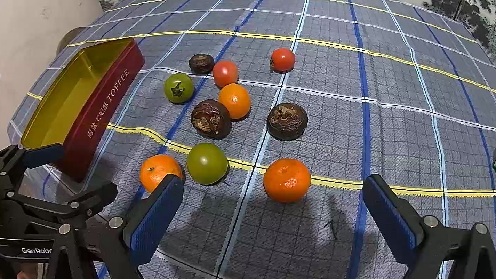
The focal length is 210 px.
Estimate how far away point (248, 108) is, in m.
0.221
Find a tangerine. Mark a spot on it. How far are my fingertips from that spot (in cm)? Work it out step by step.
Where the fingertips would meet: pixel (273, 172), depth ≈ 12.9 cm
Tangerine: pixel (287, 179), depth ≈ 15.8 cm
Ahead = object depth - fingertip depth = 15.8 - 12.9 = 2.9 cm
Right of the fingertips ≈ 1.1 cm
Down from the fingertips ≈ 1.4 cm
Straight-line distance = sqrt(ahead^2 + right^2 + down^2) = sqrt(2.9^2 + 1.1^2 + 1.4^2) = 3.4 cm
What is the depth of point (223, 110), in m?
0.199
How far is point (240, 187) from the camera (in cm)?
18.3
